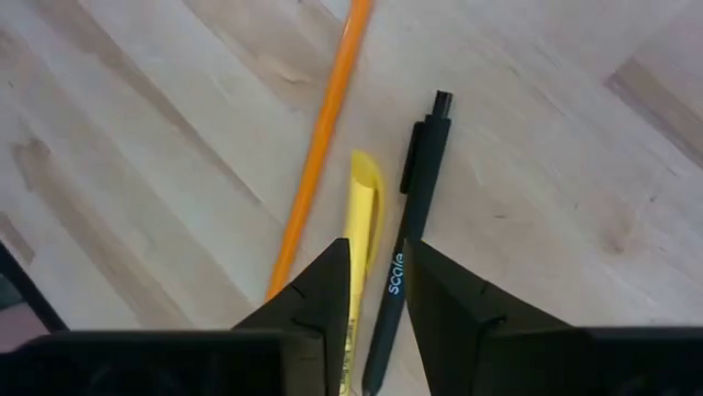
(1) the spot where the yellow pen seen at (365, 205) is: what camera-relative move (left/right, up/down, forward/back) gets the orange pencil seen at (293, 227) there? (in millimetres)
Solution: 32 mm right, 11 mm up, 19 mm back
(2) Along the image's horizontal axis, which side of the jaws does the dark pen seen at (431, 131) fall on?
Solution: Right
